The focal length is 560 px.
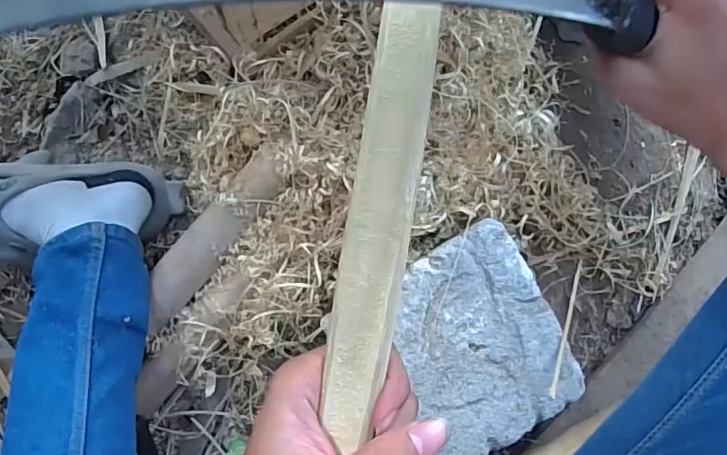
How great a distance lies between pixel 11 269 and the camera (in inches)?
23.89

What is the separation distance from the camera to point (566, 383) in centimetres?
50.1

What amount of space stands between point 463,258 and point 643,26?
0.321 meters

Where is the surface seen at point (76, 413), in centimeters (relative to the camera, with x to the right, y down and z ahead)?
(-23.3, 14.6, 39.3)

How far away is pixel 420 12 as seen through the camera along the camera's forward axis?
0.747 feet

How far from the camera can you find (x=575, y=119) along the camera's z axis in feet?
2.055

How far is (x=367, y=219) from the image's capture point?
0.234 meters

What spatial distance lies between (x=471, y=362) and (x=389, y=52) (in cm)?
34.1

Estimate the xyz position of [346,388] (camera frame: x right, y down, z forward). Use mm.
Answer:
(-7, 69, 236)

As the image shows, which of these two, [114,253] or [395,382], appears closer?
[395,382]

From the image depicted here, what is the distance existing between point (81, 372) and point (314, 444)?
0.936ft

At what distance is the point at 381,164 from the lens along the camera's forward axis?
9.14 inches

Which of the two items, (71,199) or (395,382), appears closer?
(395,382)

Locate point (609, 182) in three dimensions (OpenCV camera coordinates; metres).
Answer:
(0.295, -0.063, 0.624)

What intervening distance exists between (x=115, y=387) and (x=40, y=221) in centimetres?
19.2

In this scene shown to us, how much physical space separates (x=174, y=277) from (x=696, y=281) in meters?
0.600

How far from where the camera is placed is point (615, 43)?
222 mm

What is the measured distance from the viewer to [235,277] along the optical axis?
1.785 ft

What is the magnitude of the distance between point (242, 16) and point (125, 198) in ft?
0.746

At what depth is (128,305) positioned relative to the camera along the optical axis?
1.563 ft
